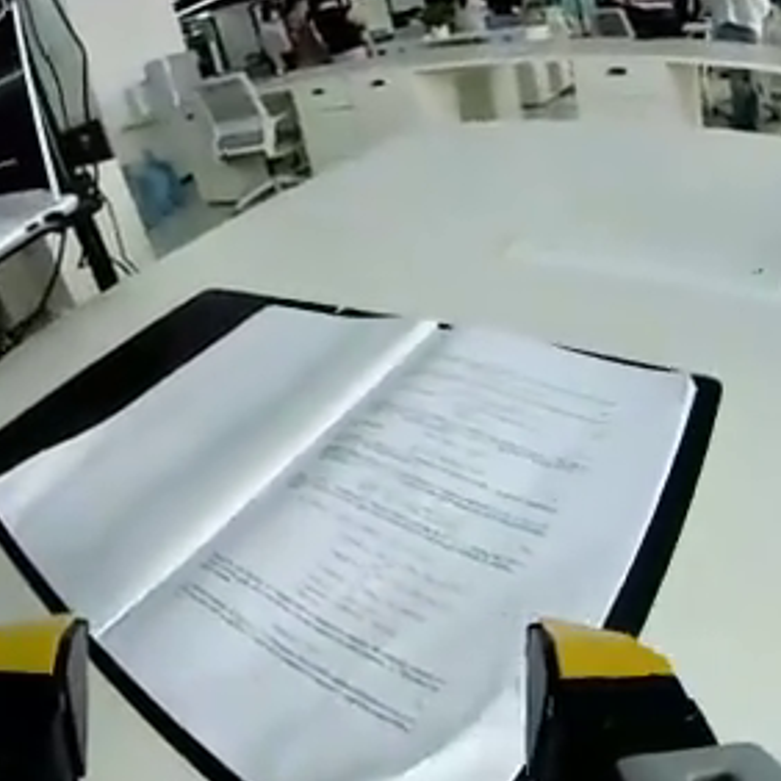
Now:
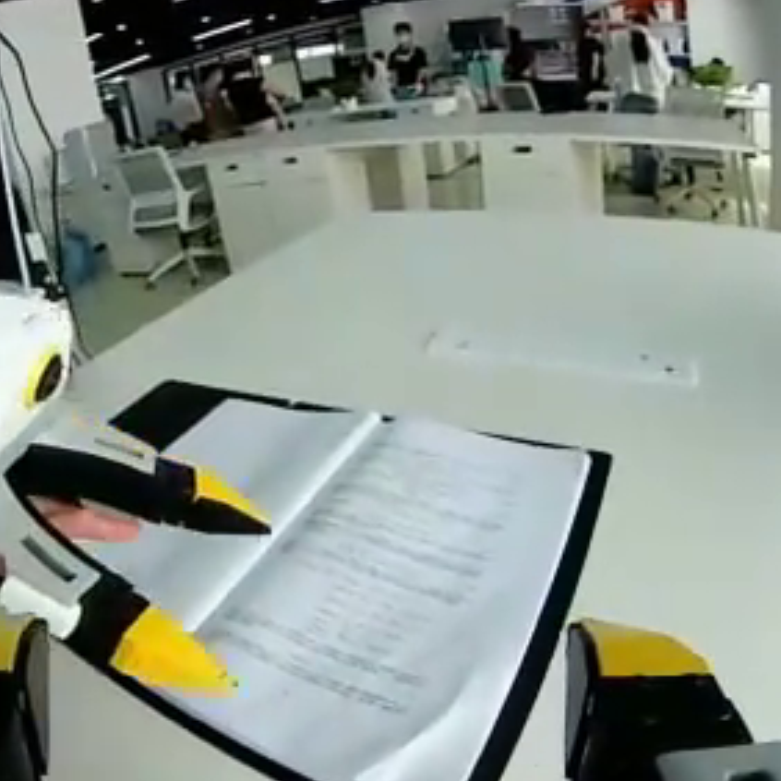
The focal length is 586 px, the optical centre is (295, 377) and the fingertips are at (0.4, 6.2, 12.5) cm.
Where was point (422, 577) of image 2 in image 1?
[464, 531]
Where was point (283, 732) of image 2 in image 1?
[244, 731]
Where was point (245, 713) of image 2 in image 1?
[201, 696]
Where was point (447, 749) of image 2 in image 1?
out of view
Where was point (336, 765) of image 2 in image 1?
out of view
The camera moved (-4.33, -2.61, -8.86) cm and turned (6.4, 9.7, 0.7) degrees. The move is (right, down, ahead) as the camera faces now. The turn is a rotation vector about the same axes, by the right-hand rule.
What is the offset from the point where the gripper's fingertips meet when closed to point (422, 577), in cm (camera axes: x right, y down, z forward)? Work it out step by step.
Match in image 1: (464, 531)
Lens distortion: small
Corrected for the turn = (464, 531) rotated by (-6.4, -9.7, -0.7) degrees = (367, 595)
Shift in x = 367 - 422 = -55 px
Pixels from centre = 367 - 295 = 72 px
Depth = (focal length · move right - pixels from centre · move ahead) / shift = (586 · (-4.33) - 72 · (-8.86)) / (-55) = (-2537.38 - (-637.92)) / (-55) = -1899.46 / (-55) = 34.5 cm
Right of the camera ≈ 7.9 cm
Down from the camera ≈ 12.5 cm
From the fingertips = (right, down, depth) - fingertips = (7.9, 12.5, 34.5) - (0.4, 6.2, 12.5) = (7.5, 6.3, 22.0) cm
Would the fingertips close on that exact spot? no
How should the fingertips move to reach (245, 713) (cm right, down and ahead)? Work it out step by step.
Match in image 1: (201, 696)
Lens distortion: large, but it has little effect on this depth
Corrected for the turn = (201, 696) rotated by (-6.4, -9.7, -0.7) degrees = (89, 806)
Shift in x = 89 - 245 = -156 px
Pixels from centre = 89 - 295 = -206 px
Depth = (focal length · move right - pixels from centre · move ahead) / shift = (586 · (-4.33) - (-206) · (-8.86)) / (-156) = (-2537.38 - 1825.16) / (-156) = -4362.54 / (-156) = 28.0 cm
Right of the camera ≈ -2.8 cm
Down from the camera ≈ 18.3 cm
From the fingertips = (right, down, depth) - fingertips = (-2.8, 18.3, 28.0) - (0.4, 6.2, 12.5) = (-3.2, 12.1, 15.5) cm
Would the fingertips close on that exact spot? no
